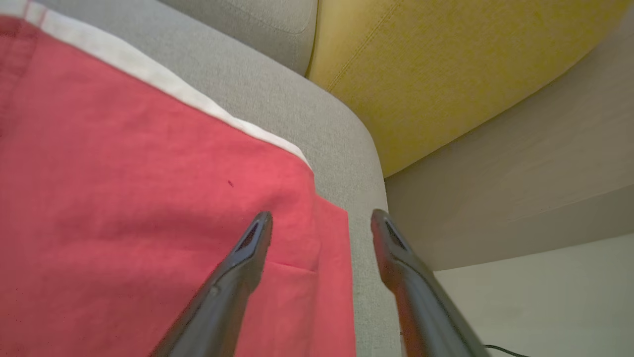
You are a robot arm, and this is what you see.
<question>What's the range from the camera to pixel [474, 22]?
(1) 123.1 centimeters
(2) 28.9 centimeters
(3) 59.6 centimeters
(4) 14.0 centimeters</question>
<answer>2</answer>
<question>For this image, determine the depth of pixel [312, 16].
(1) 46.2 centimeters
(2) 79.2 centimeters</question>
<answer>1</answer>
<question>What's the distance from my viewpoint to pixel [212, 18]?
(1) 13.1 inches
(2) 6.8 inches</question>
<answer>1</answer>
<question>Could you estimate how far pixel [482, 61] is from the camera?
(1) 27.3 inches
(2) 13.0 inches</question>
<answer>2</answer>
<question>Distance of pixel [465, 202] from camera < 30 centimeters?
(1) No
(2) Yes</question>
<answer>1</answer>
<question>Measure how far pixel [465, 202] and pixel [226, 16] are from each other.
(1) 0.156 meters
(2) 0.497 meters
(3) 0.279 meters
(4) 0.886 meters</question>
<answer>2</answer>
